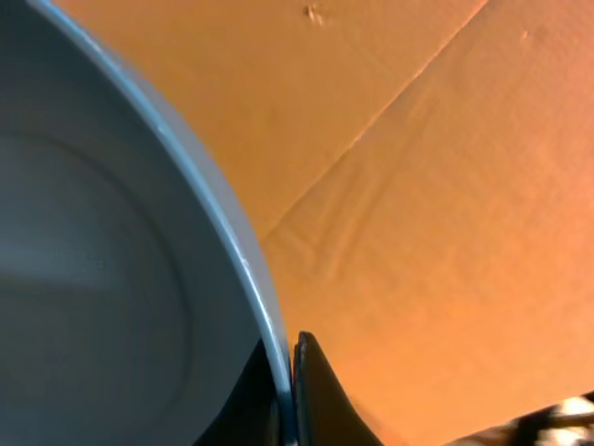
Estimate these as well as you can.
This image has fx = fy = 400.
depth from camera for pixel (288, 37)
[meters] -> 0.387
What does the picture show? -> A close-up of a dark, rounded, bowl-like object with a pale bluish rim, in front of an orange-brown surface with a seam across it, with dark gripper tips at the bottom edge.
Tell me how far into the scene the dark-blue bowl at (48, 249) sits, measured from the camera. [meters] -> 0.133
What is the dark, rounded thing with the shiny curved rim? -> It looks like a bowl, seen very close up.
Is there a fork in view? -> No, there is no fork in view.
